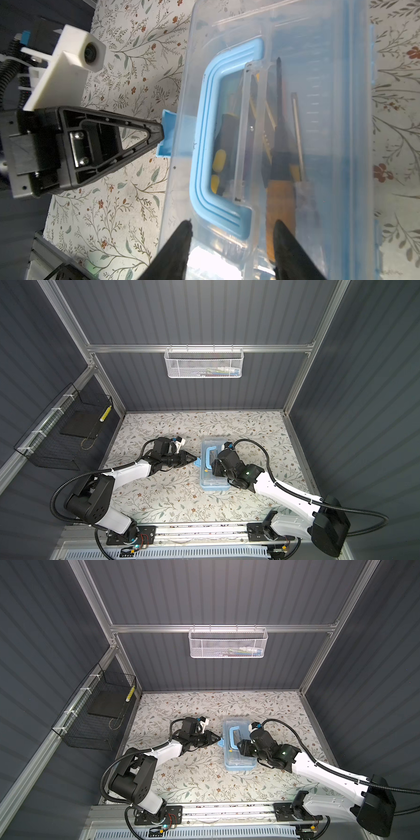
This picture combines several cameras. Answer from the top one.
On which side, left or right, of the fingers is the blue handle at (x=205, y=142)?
left

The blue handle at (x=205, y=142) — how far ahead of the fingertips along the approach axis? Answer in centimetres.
5.7

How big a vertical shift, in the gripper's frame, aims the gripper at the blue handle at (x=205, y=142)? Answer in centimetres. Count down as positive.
-2.0

